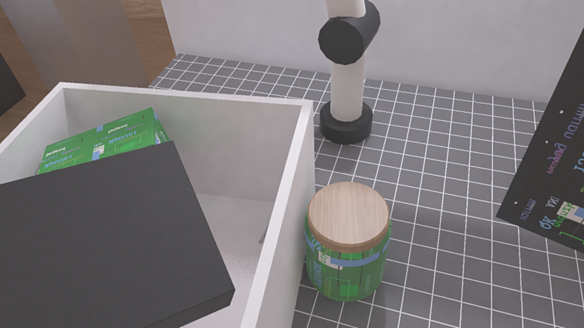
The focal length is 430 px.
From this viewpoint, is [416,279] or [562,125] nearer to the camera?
[562,125]

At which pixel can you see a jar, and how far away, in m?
[347,240], 0.397 m

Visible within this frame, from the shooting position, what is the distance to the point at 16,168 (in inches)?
17.28

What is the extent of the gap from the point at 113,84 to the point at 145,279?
5.857ft

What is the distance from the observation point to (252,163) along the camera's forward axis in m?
0.524

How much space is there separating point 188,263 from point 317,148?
0.353 meters

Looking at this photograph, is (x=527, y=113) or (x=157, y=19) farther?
(x=157, y=19)

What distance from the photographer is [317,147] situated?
25.43 inches

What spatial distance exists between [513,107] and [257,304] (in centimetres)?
57.7

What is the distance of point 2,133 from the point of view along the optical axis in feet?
6.339

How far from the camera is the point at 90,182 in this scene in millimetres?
345

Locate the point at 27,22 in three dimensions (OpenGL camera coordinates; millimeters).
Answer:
(-1016, 544, -1640)

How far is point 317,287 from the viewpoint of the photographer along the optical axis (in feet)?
1.549

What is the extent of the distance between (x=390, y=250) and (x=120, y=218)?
1.035 feet

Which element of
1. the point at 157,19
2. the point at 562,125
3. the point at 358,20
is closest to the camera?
the point at 562,125

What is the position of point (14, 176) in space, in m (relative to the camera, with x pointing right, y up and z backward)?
(-0.284, -0.013, -0.437)

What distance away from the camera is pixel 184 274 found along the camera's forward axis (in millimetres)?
322

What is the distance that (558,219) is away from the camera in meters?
0.347
